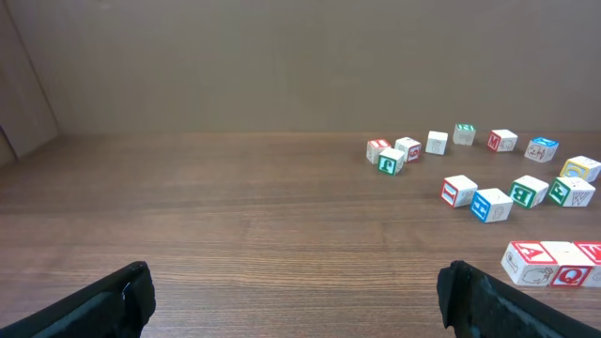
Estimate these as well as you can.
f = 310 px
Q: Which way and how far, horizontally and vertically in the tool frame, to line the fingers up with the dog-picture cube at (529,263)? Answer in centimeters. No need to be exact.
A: right 21 centimeters, down 13 centimeters
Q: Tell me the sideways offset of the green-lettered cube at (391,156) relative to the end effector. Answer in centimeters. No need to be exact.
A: right 14 centimeters
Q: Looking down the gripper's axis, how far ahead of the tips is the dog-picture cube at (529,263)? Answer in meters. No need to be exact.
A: 0.14 meters
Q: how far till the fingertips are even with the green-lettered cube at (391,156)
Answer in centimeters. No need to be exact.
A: 35 centimeters
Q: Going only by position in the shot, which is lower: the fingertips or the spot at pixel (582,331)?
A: the spot at pixel (582,331)
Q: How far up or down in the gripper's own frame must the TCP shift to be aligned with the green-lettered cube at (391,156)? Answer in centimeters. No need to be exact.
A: down 11 centimeters
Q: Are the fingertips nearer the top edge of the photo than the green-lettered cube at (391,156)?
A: no
